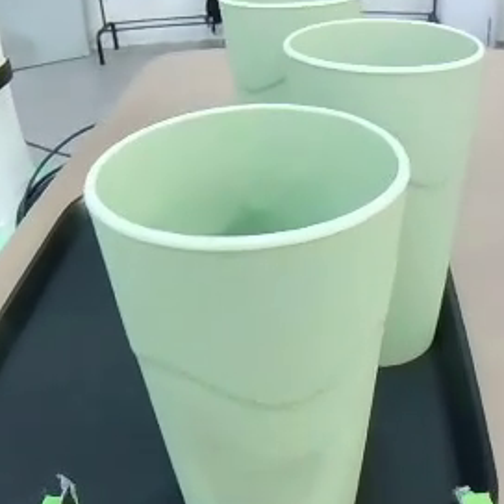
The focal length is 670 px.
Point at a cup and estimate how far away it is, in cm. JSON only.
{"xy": [245, 175], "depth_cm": 21.7}
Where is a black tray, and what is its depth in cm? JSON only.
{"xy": [49, 403], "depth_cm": 33.1}
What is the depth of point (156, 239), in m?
0.15
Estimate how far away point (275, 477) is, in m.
0.20
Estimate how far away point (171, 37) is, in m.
3.91
